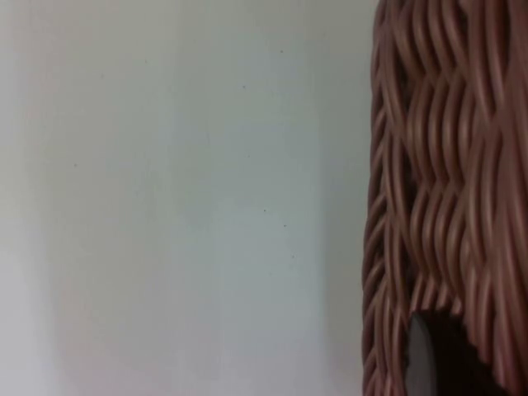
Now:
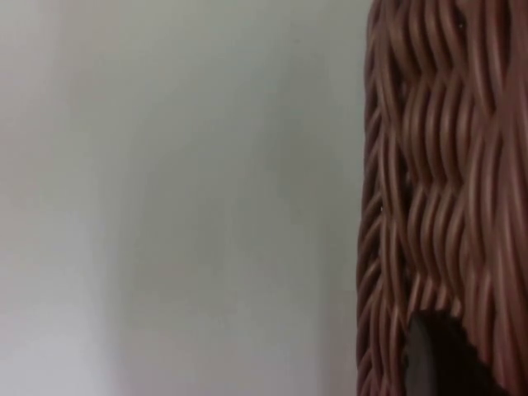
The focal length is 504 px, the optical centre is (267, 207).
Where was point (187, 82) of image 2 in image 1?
out of view
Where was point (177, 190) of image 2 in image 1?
[161, 33]
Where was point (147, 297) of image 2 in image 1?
[150, 125]
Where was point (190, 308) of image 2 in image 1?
[187, 133]
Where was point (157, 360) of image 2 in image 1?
[167, 174]
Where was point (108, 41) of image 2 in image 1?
out of view
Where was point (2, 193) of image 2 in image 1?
[20, 43]
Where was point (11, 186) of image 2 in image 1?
[26, 37]
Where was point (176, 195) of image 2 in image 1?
[161, 38]
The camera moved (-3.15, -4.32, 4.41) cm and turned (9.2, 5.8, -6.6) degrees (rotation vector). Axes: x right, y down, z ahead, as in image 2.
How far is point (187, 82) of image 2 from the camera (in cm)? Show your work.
In image 1: out of view, so can't triangulate
Depth ≈ 20.6 cm
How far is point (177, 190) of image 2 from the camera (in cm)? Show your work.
In image 1: (161, 33)
Lens distortion: small
Corrected for the turn = (161, 33) rotated by (-9.2, -5.8, 6.6) degrees = (128, 103)
Parallax in y = 103 − 190 = -87 px
Pixels from centre = 103 − 207 = -104 px
Depth = (focal length × move down − pixels from centre × move ahead) / parallax = (504 × (-4.32) − (-104) × 4.41) / (-87) = (-2177.28 − (-458.64)) / (-87) = -1718.64 / (-87) = 19.8 cm
